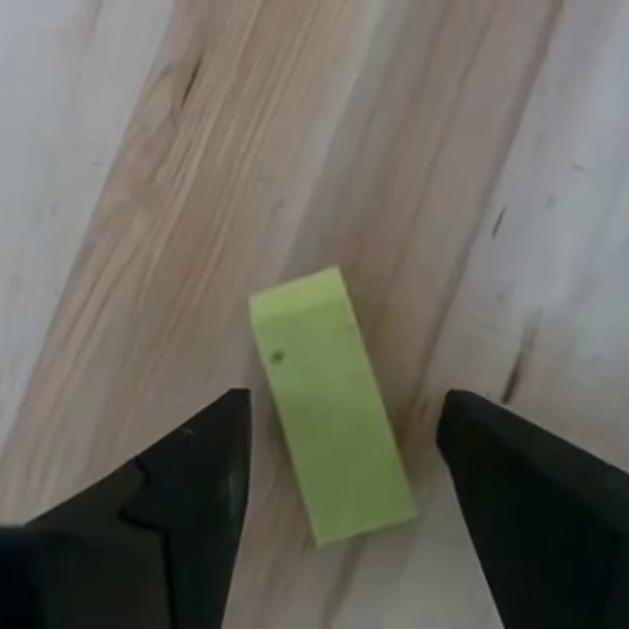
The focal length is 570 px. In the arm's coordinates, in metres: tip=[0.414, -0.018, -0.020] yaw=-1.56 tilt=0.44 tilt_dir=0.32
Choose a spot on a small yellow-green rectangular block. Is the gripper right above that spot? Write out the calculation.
Small yellow-green rectangular block: at (332, 428)
Where the gripper would land: (352, 412)
Gap right in the image ≈ -0.002 m
Gap up in the image ≈ -0.002 m
Image right, in the arm's axes = (cos(yaw), sin(yaw)) = (cos(-1.56), sin(-1.56)) = (0.011, -1.000)
Image up, in the arm's axes = (-sin(yaw), cos(yaw)) = (1.000, 0.011)
Move = gap right × image right + gap up × image up = -0.002 × (0.011, -1.000) + (-0.002) × (1.000, 0.011) = (-0.002, 0.002) m
Target = tip + move = (0.414, -0.018) + (-0.002, 0.002) = (0.412, -0.016) m
Length of the move = √((-0.002)² + 0.002²) = 0.003 m
Lined up (within 0.02 m)? 0.003 < 0.02, so yes
